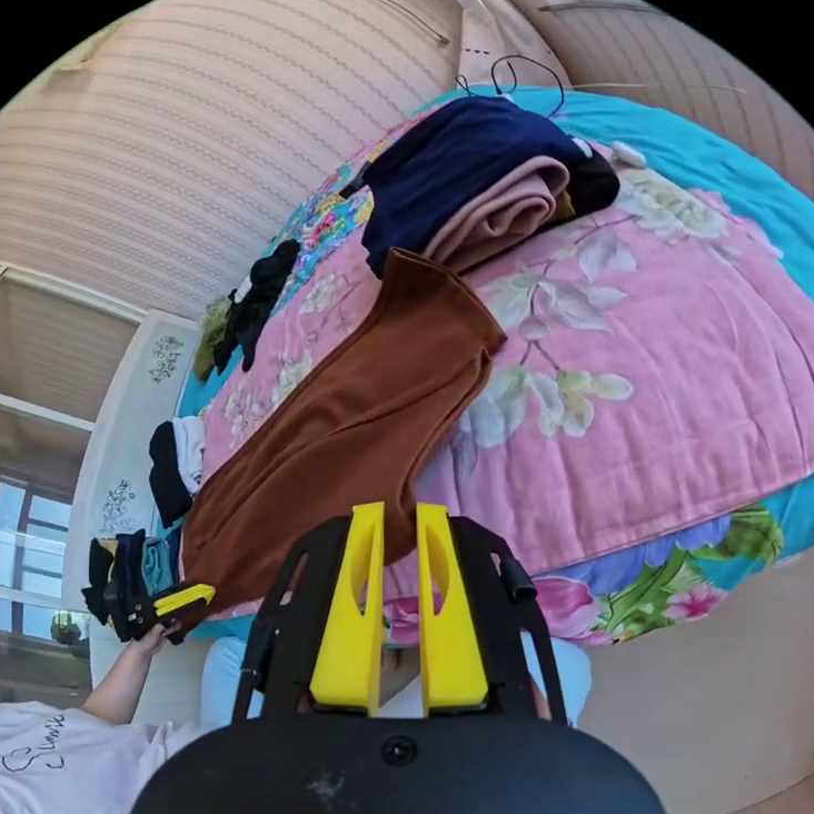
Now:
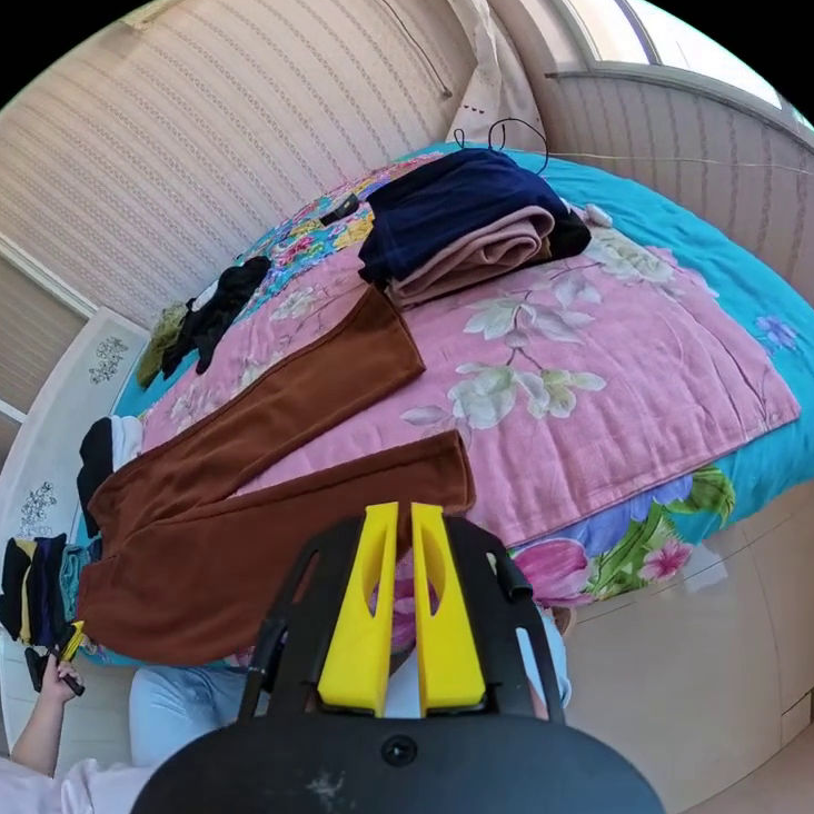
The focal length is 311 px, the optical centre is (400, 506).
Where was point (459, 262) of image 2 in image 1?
[464, 238]
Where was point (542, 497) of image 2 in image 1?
[543, 532]
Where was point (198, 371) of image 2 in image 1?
[244, 369]
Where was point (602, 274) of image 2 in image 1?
[637, 230]
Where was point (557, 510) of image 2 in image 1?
[559, 548]
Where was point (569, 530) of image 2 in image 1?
[572, 570]
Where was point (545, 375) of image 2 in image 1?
[561, 378]
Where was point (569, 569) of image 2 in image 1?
[573, 606]
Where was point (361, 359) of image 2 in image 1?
[377, 361]
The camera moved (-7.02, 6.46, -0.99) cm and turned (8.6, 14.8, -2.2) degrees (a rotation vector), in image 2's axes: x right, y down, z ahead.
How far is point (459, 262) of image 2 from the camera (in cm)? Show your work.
In image 1: (464, 238)
Lens distortion: too large to triangulate
Depth ≈ 32.7 cm
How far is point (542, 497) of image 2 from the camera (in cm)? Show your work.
In image 1: (543, 532)
Lens distortion: too large to triangulate
Depth ≈ 24.5 cm
